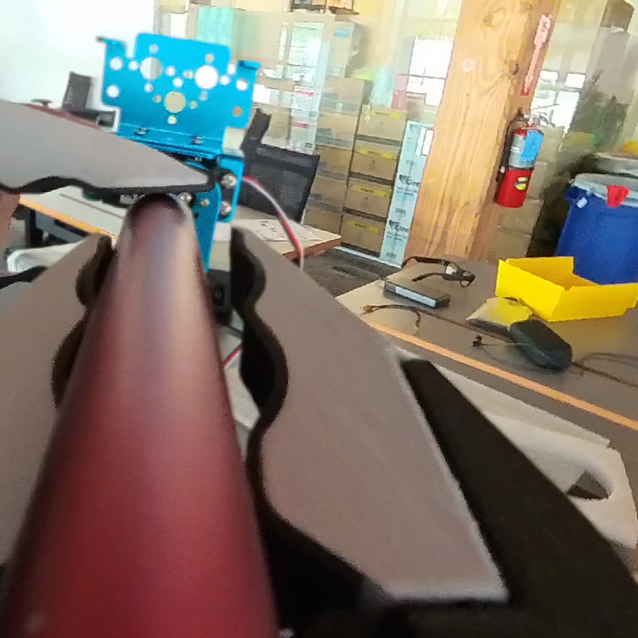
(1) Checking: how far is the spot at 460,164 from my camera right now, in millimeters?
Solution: 2756mm
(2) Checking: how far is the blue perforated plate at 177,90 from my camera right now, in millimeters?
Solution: 227mm
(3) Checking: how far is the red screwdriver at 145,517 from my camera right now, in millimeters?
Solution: 55mm
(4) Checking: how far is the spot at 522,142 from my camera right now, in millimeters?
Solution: 2681mm
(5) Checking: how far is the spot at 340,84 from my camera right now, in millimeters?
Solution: 4637mm
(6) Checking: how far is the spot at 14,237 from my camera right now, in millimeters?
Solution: 2883mm
